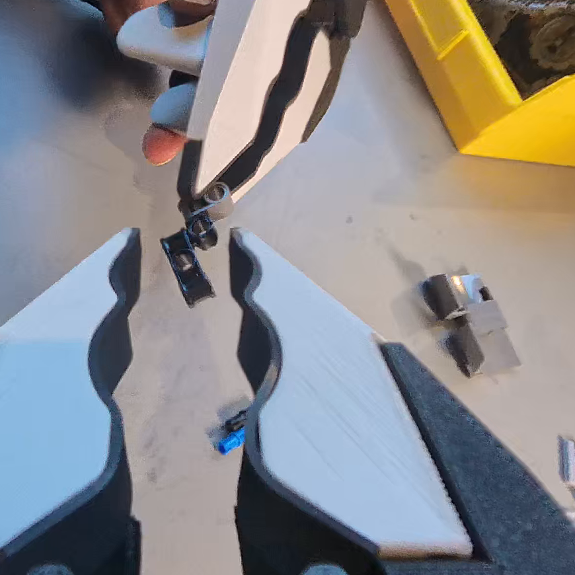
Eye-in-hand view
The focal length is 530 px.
From where this photo was taken, how far away is the surface at <567, 279>? Report lengths in mm. Leave out the unit. -> 393
how far between the surface at <32, 165> and the surface at <342, 511>
Report lengths in mm. Leave out the unit. -> 187
Find out if the surface at <342, 511> is farther than 40 mm from the camera
Yes or no? -> yes
Is the surface at <57, 312> more in the foreground than the surface at <78, 564>? Yes or no? -> no
Along the optical axis, what's the offset from the surface at <32, 165> to the surface at <135, 90>? Report lengths in mm. Leave out the unit. -> 49
Based on this photo, what's the distance between the surface at <567, 279> and the surface at <135, 90>? Report lengths in mm. Leave out the unit. -> 305
Determine whether the surface at <526, 244> is positioned at a distance of less than 300 mm from the camera. Yes or no? -> no
